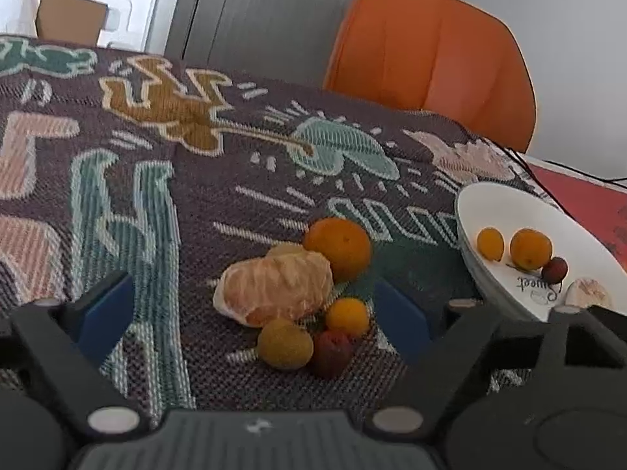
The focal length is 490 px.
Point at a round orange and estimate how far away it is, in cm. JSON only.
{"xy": [339, 247], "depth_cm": 28.1}
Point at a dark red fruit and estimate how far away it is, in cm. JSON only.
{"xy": [333, 353], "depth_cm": 22.6}
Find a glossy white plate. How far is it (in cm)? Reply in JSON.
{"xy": [477, 208], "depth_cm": 37.9}
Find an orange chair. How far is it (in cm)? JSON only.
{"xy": [430, 55], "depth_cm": 86.6}
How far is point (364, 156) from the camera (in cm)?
45.5
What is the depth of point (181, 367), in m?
0.212
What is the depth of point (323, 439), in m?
0.056
